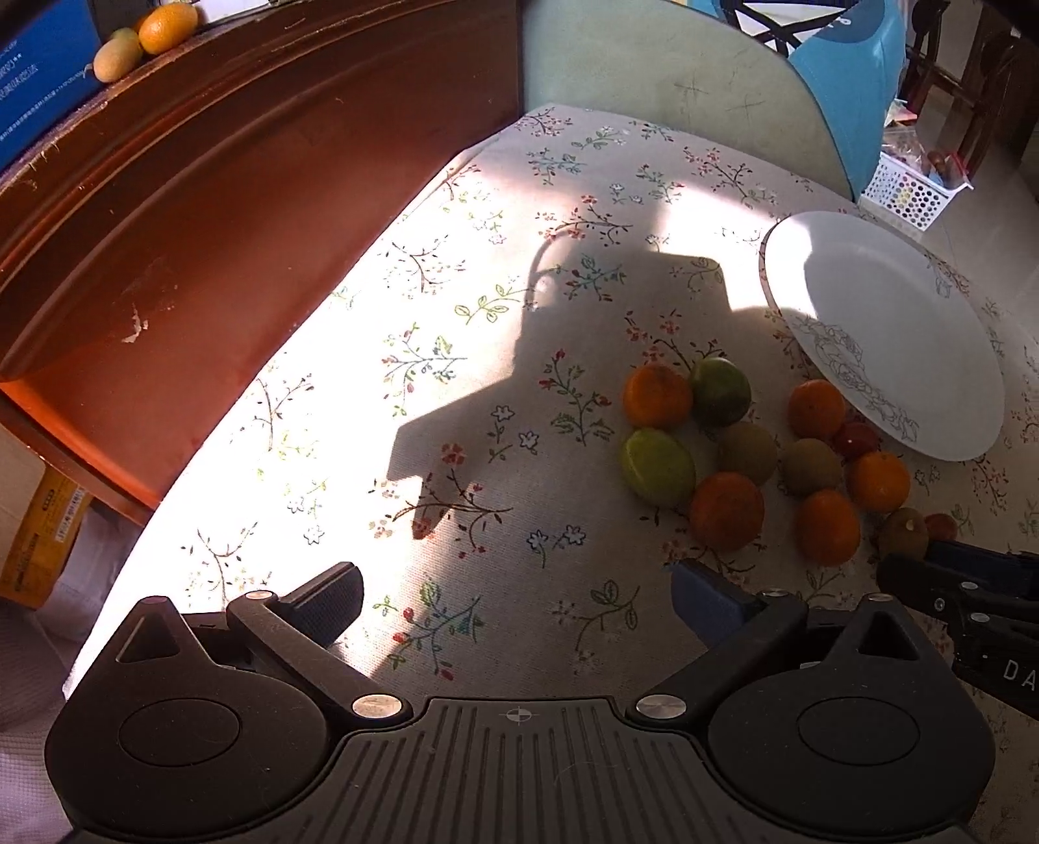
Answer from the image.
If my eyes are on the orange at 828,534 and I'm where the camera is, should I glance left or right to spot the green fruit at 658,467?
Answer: left
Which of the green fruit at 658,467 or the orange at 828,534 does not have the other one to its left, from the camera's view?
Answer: the green fruit
